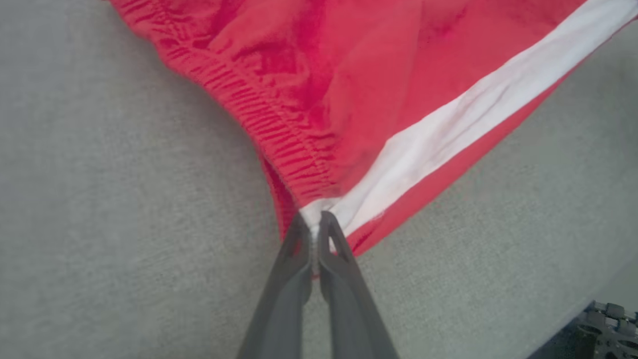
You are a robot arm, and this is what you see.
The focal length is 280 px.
Operator: distance camera pixel (515, 140)
I need it in centimetres. Reply in plain English.
Robot: Pixel (515, 140) appears at a camera distance of 18.7 centimeters.
Operator: Quick one: depth of the garment seen at (354, 95) (centimetres)? Reply in plain English.
Robot: The z-distance from the camera to the garment seen at (354, 95) is 13.2 centimeters.
Operator: Camera-to-pixel (295, 15) range (centimetres)? Reply in plain English.
Robot: The range from the camera to pixel (295, 15) is 14.3 centimeters.
Operator: What's the camera's distance to pixel (28, 17) (centimetres)? Reply in plain English.
Robot: Pixel (28, 17) appears at a camera distance of 15.1 centimeters.
Operator: Which object lies further away from the lens, pixel (553, 246) or pixel (223, 252)? Reply in plain English.
Robot: Of the pair pixel (553, 246) and pixel (223, 252), the one farther out is pixel (553, 246).
